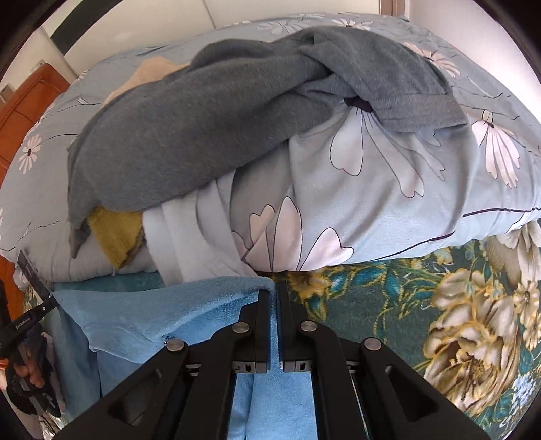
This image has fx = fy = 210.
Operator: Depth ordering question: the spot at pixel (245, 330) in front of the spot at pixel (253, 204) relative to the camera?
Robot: yes
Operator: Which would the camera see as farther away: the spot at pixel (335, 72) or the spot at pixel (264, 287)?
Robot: the spot at pixel (335, 72)
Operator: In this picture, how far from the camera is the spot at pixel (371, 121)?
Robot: approx. 0.175 m
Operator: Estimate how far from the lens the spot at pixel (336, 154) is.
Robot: approx. 0.174 m
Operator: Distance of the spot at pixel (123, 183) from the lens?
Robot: approx. 0.154 m
